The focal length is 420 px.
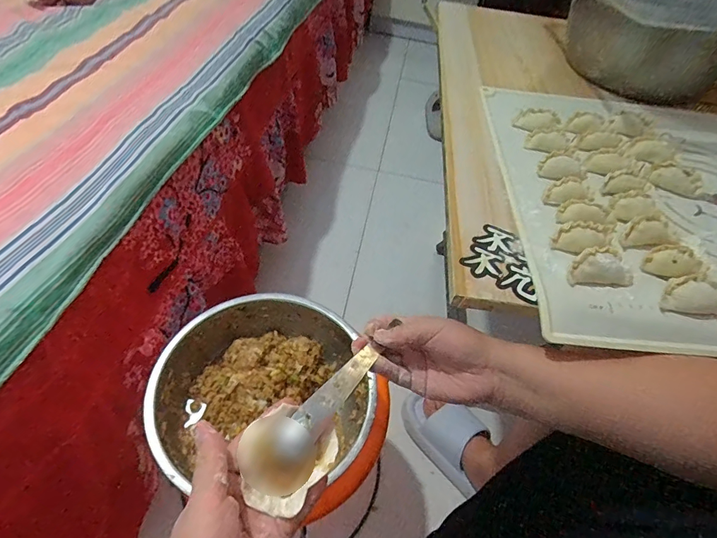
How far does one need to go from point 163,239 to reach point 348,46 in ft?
3.787

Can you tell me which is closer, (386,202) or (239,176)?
(239,176)

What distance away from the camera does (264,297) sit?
508mm

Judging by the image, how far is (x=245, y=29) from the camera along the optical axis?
0.728 meters

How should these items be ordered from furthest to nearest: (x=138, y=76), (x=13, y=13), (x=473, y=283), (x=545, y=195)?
(x=13, y=13) > (x=138, y=76) > (x=545, y=195) > (x=473, y=283)

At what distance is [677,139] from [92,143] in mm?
730

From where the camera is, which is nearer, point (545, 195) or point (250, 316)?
point (545, 195)

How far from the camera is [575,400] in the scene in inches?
13.52

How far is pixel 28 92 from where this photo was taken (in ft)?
1.697

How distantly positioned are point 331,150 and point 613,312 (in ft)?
3.394

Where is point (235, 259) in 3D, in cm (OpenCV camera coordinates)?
(-21.6, -1.7, 73.3)

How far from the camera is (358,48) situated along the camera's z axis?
5.237 feet

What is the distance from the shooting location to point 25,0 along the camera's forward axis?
666 millimetres

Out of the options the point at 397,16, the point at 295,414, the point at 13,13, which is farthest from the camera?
the point at 397,16

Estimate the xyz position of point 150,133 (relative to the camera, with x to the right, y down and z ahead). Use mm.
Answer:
(-264, -172, 532)

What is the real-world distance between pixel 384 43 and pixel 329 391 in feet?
5.829

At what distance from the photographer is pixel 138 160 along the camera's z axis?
0.508 meters

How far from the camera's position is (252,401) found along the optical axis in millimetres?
466

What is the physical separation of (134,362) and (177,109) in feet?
1.100

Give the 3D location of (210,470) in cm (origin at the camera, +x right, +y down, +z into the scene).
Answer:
(-9.2, 12.4, 26.0)

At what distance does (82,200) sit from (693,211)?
0.660 m

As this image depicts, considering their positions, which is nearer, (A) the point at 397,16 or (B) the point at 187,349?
(B) the point at 187,349

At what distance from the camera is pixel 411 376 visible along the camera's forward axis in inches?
14.94
